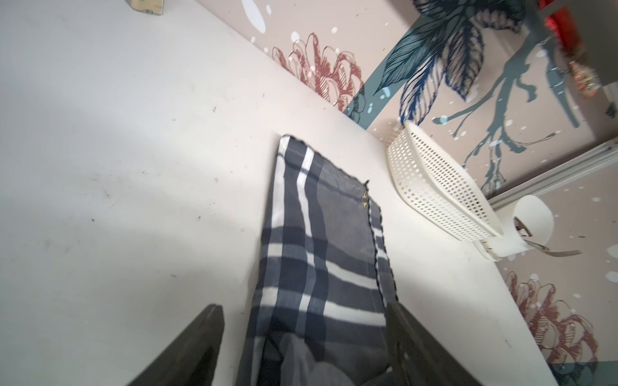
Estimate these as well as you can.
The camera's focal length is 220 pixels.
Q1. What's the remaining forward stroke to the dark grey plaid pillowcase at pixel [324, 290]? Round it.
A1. The dark grey plaid pillowcase at pixel [324, 290]: 4in.

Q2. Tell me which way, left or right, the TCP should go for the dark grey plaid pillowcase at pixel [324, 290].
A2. Confirmed: right.

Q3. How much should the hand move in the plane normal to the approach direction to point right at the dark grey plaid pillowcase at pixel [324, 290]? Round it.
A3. It's 1in to the right and 4in down.

